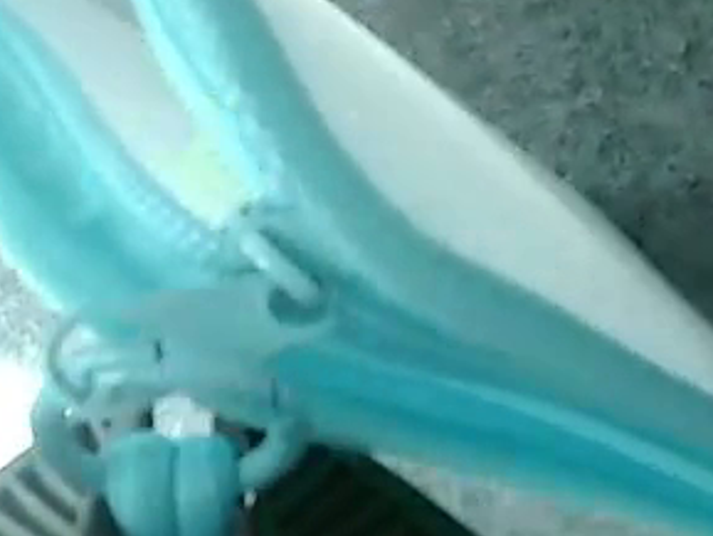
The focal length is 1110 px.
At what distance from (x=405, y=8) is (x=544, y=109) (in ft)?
0.161

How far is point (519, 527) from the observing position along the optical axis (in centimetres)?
30.4

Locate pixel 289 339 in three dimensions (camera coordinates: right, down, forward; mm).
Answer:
(-7, 8, 119)

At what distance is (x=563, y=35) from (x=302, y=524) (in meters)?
0.226

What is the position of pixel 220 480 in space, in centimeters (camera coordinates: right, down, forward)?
(-1.3, 2.0, 10.7)

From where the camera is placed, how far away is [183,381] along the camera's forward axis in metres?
0.115

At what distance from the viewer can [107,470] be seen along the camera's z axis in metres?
0.108

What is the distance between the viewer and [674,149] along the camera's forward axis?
0.970ft

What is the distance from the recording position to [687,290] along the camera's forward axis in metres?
0.294

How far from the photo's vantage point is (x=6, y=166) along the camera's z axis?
0.418 ft

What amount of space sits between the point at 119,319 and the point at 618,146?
0.208 meters

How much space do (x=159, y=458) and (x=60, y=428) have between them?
1.2cm

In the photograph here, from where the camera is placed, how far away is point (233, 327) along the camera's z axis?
4.63 inches

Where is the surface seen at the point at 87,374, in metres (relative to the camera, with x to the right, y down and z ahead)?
(-0.028, 0.011, 0.115)

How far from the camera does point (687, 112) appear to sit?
295 millimetres

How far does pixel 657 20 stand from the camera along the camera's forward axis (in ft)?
0.976
